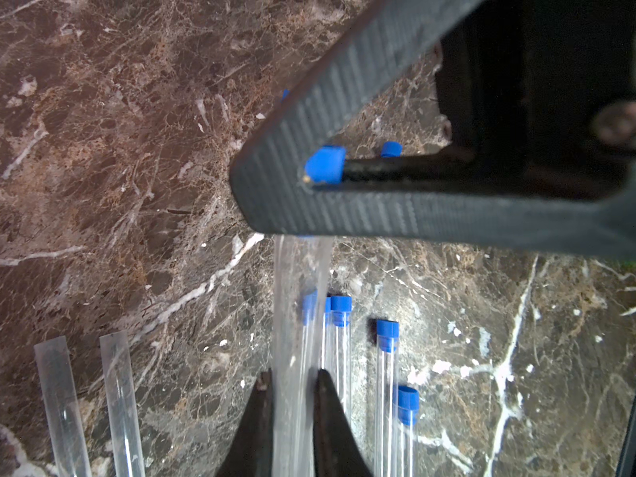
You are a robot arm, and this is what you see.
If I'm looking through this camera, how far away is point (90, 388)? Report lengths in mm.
156 mm
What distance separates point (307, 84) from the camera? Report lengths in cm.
4.0 cm
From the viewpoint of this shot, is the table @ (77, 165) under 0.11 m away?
no
